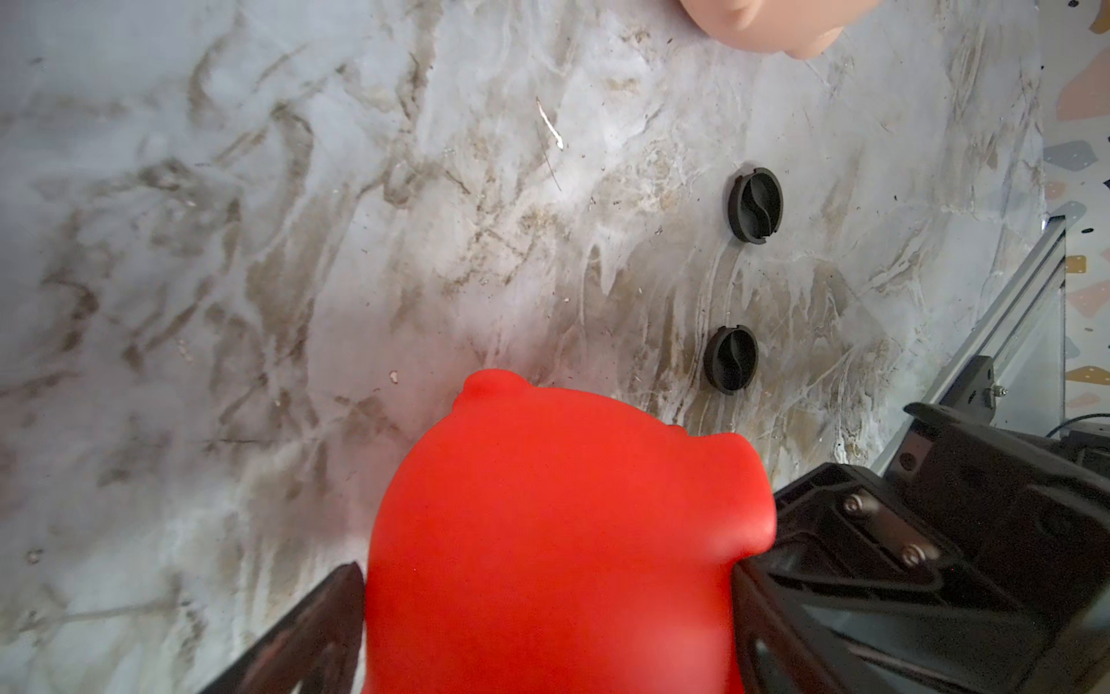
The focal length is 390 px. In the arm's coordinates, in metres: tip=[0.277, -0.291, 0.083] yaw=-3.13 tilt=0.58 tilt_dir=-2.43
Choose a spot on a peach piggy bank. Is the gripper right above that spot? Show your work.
Peach piggy bank: at (799, 27)
Going straight down, the gripper lands at: (548, 581)
Error right in the image ≈ 0.107 m
Error up in the image ≈ 0.156 m
Image right, in the arm's axes = (cos(yaw), sin(yaw)) = (cos(-3.13), sin(-3.13)) = (-1.000, -0.012)
Image up, in the arm's axes = (-sin(yaw), cos(yaw)) = (0.012, -1.000)
Move = error right · image right + error up · image up = 0.107 · (-1.000, -0.012) + 0.156 · (0.012, -1.000) = (-0.105, -0.157) m
New position = tip + move = (0.277, -0.291) + (-0.105, -0.157) = (0.172, -0.448) m
Length of the move = √((-0.105)² + (-0.157)²) = 0.189 m
Lined up (within 0.02 m)? 0.189 ≥ 0.02, so no
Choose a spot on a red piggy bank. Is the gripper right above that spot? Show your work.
Red piggy bank: at (568, 524)
Going straight down, the gripper lands at: (548, 581)
Error right in the image ≈ -0.002 m
Error up in the image ≈ 0.020 m
Image right, in the arm's axes = (cos(yaw), sin(yaw)) = (cos(-3.13), sin(-3.13)) = (-1.000, -0.012)
Image up, in the arm's axes = (-sin(yaw), cos(yaw)) = (0.012, -1.000)
Move = error right · image right + error up · image up = -0.002 · (-1.000, -0.012) + 0.020 · (0.012, -1.000) = (0.002, -0.020) m
New position = tip + move = (0.277, -0.291) + (0.002, -0.020) = (0.279, -0.311) m
Length of the move = √(0.002² + (-0.020)²) = 0.02010 m
Lined up (within 0.02 m)? 0.02010 ≥ 0.02, so no
